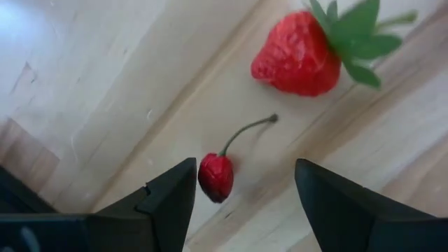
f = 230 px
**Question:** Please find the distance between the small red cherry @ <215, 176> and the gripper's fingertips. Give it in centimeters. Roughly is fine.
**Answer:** 2cm

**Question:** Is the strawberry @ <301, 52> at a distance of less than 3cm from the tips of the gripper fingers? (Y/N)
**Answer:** N

